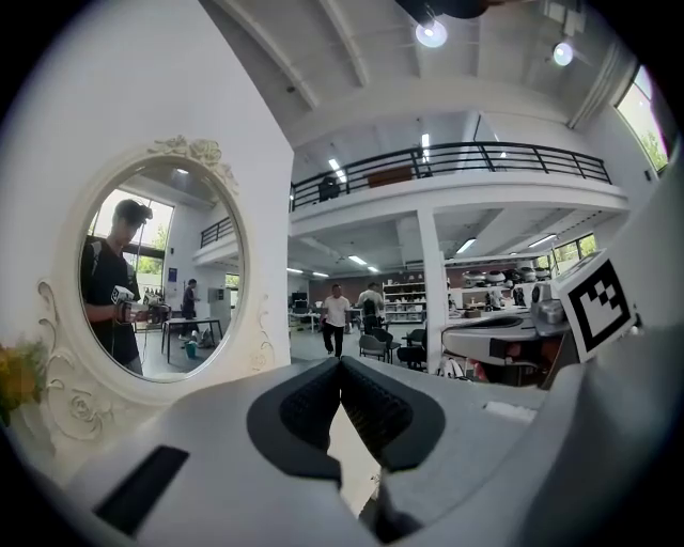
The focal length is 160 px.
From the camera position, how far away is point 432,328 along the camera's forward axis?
1.918 meters

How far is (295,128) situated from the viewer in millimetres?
3393

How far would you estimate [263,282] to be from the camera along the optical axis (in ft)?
1.806

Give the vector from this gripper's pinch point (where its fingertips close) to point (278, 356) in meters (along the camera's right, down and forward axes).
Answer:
(-0.266, 0.288, 0.487)

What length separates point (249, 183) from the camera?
0.492 metres

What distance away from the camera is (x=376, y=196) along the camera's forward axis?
2359 millimetres

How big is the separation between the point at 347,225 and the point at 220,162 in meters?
2.435

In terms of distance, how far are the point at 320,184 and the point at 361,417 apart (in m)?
3.781

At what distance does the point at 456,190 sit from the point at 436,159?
1033 mm

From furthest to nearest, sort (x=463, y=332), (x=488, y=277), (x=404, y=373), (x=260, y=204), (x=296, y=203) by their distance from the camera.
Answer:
(x=296, y=203), (x=488, y=277), (x=260, y=204), (x=463, y=332), (x=404, y=373)

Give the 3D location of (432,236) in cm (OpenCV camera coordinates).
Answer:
(125.7, -51.0, 201.7)

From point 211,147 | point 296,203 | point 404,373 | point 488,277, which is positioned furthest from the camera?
point 296,203

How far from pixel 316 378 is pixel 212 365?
1.509ft

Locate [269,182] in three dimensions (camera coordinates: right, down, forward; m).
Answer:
(-0.310, -0.400, 0.614)

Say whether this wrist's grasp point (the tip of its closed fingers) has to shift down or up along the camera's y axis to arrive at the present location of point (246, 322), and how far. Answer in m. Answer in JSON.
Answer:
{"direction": "down", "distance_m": 0.098}

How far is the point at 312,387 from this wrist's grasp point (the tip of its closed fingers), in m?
0.043

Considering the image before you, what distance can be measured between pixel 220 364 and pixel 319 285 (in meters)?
5.345

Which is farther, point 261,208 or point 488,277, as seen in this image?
point 488,277

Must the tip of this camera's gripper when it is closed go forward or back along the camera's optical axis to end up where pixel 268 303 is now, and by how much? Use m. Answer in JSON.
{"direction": "forward", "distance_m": 0.460}

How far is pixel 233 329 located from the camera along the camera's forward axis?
42.1cm

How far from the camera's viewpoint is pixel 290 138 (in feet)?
11.252

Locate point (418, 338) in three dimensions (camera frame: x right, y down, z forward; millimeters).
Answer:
(1382, 1157, 2604)

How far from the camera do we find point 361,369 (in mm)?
85

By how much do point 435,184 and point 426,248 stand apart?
99.9 cm

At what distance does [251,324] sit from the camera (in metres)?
0.469

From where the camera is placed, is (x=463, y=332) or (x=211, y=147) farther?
(x=211, y=147)
